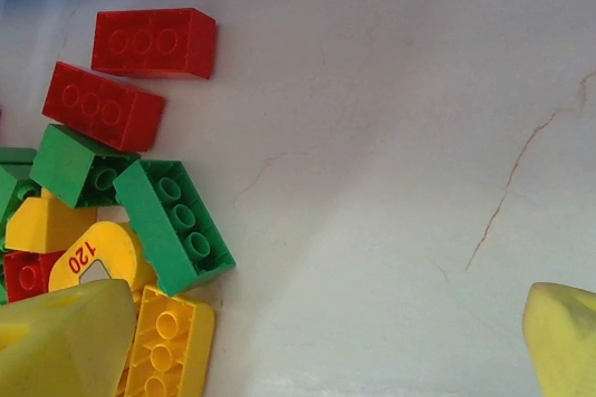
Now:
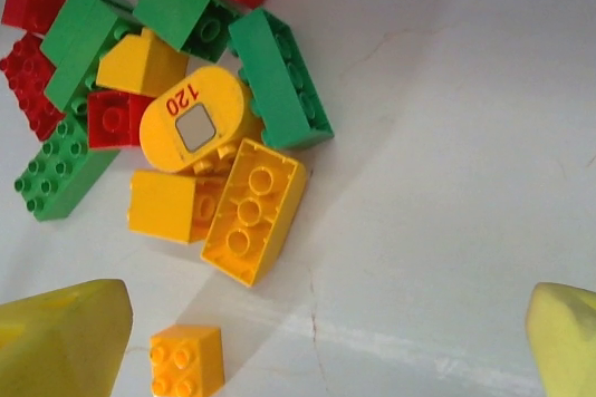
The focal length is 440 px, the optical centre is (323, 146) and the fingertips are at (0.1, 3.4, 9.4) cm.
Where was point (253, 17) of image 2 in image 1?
[133, 169]
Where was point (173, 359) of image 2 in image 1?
out of view
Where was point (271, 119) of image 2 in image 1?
[161, 269]
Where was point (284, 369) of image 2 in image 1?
out of view
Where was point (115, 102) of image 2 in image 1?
[28, 260]
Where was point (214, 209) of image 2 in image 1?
[128, 359]
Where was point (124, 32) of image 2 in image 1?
[26, 193]
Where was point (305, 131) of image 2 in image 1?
[192, 276]
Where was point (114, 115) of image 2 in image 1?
[29, 273]
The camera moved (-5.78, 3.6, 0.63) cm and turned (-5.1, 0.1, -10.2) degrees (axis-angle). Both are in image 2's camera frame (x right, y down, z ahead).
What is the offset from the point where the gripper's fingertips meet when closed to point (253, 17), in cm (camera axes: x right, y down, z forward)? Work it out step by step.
Match in image 1: (133, 169)
Lens distortion: small
Corrected for the turn = (133, 169) rotated by (5.1, -0.1, 10.2) degrees = (134, 96)
Disparity in x = 134 − 253 = -119 px
Pixels from centre = 134 − 323 = -189 px
Depth = (focal length × move right − pixels from centre × move ahead) / disparity = (440 × (-5.78) − (-189) × 0.63) / (-119) = (-2543.2 − (-119.07)) / (-119) = -2424.13 / (-119) = 20.4 cm
Right of the camera = (x − centre x) × depth / focal length = (253 − 323) × 20.4 / 440 = -3.2 cm
Down from the camera = (y − centre y) × depth / focal length = (17 − 146) × 20.4 / 440 = -6.0 cm
Offset = (right, down, depth) − fingertips = (-3.2, -6.0, 20.4) − (0.1, 3.4, 9.4) = (-3.3, -9.4, 11.0) cm
Between the fingers? no
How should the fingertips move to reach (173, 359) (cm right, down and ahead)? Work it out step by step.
Match in image 1: out of view, so can't triangulate
Depth ≈ 22.0 cm
Right of the camera ≈ -7.6 cm
Down from the camera ≈ 10.8 cm
Offset = (right, down, depth) − fingertips = (-7.6, 10.8, 22.0) − (0.1, 3.4, 9.4) = (-7.7, 7.4, 12.6) cm
Between the fingers? no
